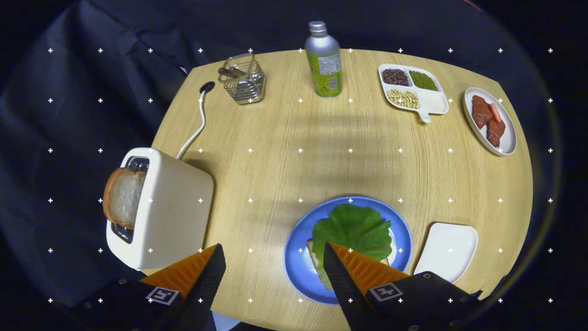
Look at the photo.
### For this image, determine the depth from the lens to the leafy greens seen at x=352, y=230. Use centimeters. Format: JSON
{"value_cm": 28.0}

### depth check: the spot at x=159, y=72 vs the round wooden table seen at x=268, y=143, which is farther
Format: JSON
{"value": "spot at x=159, y=72"}

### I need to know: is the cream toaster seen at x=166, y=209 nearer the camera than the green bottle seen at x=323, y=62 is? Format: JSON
{"value": true}

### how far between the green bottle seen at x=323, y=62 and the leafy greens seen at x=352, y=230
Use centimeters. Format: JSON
{"value_cm": 32.4}

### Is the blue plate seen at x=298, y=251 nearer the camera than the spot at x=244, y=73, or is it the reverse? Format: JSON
{"value": "blue plate seen at x=298, y=251"}

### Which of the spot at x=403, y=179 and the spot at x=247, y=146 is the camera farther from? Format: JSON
{"value": "spot at x=247, y=146"}

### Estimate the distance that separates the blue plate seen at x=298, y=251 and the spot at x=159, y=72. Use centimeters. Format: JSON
{"value_cm": 100.1}

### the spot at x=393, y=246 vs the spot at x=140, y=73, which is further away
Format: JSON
{"value": "spot at x=140, y=73"}

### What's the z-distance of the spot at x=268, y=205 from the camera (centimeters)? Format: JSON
{"value_cm": 35.1}

